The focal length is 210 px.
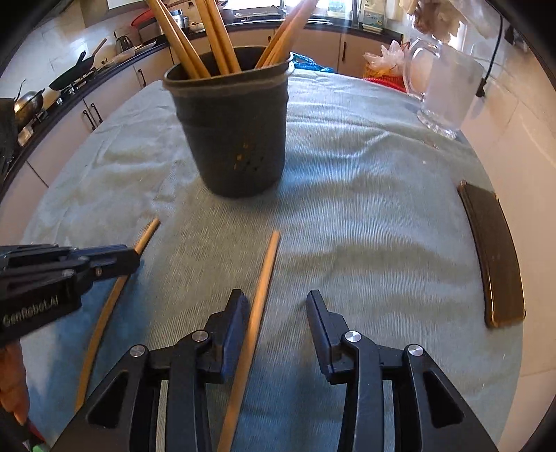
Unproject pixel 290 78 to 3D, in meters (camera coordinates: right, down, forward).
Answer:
(0.028, -0.284, 0.295)

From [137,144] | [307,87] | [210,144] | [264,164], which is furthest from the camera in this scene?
[307,87]

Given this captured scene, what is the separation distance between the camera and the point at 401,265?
13.5 centimetres

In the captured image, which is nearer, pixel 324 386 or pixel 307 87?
pixel 324 386

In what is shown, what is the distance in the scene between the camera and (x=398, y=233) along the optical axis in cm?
14.7

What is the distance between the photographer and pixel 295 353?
113 mm

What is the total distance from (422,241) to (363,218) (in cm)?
5.6

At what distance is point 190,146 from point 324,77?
12.87 inches

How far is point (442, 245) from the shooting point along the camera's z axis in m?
0.141

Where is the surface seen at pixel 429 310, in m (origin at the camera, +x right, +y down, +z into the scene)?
(0.112, 0.051, 0.118)

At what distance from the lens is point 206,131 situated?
110 millimetres

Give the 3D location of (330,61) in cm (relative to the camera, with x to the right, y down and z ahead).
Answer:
(32.3, -101.9, 87.0)

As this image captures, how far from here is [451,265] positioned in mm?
132

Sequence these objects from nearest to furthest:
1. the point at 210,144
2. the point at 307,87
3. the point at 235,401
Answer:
the point at 235,401
the point at 210,144
the point at 307,87

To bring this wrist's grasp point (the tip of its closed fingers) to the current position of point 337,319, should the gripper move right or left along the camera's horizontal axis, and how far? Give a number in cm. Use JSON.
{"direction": "right", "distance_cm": 2.9}

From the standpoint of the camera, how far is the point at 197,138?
0.118 meters

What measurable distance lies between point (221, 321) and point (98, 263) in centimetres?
9.2

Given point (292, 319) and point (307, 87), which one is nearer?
point (292, 319)

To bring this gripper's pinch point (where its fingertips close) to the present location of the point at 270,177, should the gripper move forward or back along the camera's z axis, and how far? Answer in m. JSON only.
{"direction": "forward", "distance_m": 0.031}

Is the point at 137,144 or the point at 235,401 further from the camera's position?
the point at 137,144

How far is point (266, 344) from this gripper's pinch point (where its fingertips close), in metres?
0.029

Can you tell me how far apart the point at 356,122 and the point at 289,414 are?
0.288m

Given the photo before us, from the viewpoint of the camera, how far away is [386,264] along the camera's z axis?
0.136 metres

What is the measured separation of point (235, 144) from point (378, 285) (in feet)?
0.425

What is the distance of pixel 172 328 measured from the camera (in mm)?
119

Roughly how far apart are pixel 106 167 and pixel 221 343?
0.895 ft

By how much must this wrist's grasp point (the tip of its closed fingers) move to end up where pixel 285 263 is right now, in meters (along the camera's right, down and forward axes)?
(0.006, -0.021, 0.010)
